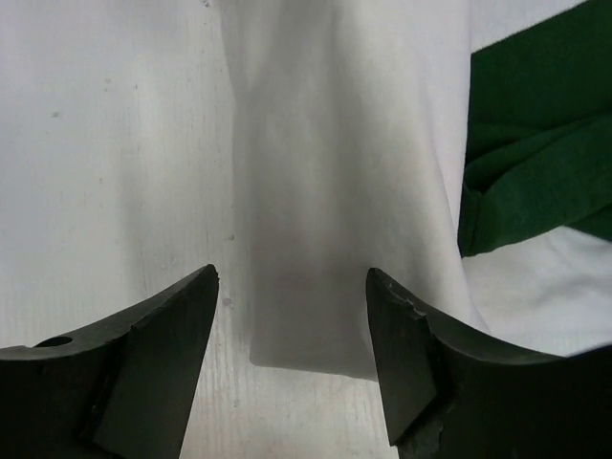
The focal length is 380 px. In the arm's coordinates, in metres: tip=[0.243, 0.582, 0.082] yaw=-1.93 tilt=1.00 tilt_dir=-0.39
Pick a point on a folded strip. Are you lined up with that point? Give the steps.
Folded strip: pixel (344, 192)
Spot straight below the gripper: (289, 276)
Offset right in the picture ≈ 0.023 m
Offset up in the picture ≈ 0.036 m
Picture right, in the arm's axes = (cos(yaw), sin(yaw)) = (cos(-1.93), sin(-1.93)) = (-0.352, -0.936)
Picture up, in the arm's axes = (-sin(yaw), cos(yaw)) = (0.936, -0.352)
Move = offset right * picture right + offset up * picture up = 0.023 * (-0.352, -0.936) + 0.036 * (0.936, -0.352) = (0.026, -0.034) m
New position = tip + move = (0.243, 0.582) + (0.026, -0.034) = (0.269, 0.548) m
Length of the move = sqrt(0.026^2 + (-0.034)^2) = 0.043 m
Lined up (within 0.02 m)? 0.043 >= 0.02, so no
